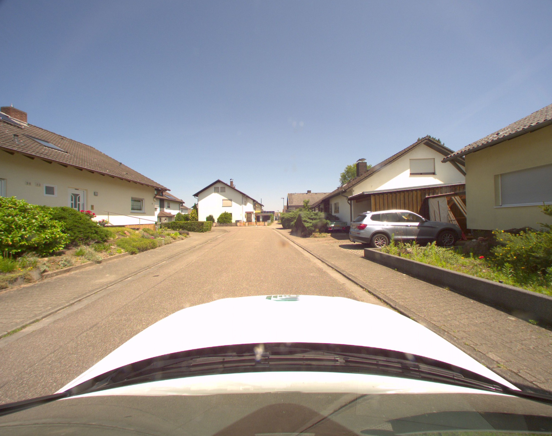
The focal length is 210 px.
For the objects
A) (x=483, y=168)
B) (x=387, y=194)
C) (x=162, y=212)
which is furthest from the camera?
(x=162, y=212)

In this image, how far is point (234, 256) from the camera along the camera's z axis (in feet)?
27.7

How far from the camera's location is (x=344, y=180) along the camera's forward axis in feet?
230

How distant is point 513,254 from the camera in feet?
15.5

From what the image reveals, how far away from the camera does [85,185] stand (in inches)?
455

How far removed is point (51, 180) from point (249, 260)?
34.9 feet

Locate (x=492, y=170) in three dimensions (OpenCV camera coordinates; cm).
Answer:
(811, -172, 787)

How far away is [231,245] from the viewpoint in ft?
38.5

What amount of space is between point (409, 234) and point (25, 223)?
13059mm

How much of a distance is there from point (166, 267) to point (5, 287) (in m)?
3.29

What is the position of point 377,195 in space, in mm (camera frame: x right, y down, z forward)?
(5768, -1250, 12164)

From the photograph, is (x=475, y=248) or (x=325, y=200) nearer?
(x=475, y=248)

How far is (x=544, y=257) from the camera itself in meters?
3.93

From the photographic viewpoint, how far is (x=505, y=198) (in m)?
7.62

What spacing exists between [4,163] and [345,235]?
1780cm

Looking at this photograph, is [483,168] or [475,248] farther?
[483,168]

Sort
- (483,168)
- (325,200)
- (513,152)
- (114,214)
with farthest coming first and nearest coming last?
(325,200) > (114,214) > (483,168) > (513,152)

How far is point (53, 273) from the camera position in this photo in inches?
224

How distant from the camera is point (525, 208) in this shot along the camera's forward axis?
6.83m

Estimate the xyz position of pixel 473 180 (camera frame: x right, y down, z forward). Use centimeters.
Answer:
(812, -149, 866)

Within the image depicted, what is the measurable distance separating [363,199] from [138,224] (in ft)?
52.2

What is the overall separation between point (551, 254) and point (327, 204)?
72.3 ft

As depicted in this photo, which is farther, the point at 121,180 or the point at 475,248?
the point at 121,180
